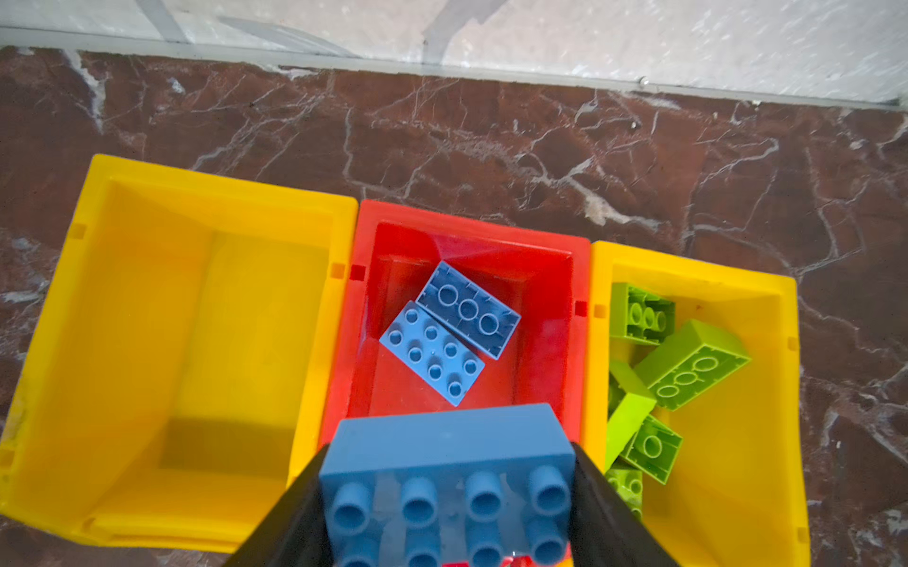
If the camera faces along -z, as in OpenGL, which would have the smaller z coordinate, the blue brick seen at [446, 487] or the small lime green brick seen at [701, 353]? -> the small lime green brick
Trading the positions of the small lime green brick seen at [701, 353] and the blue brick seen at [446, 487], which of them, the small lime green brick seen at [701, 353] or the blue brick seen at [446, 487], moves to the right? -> the blue brick
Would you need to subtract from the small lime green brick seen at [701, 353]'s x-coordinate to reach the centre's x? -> yes
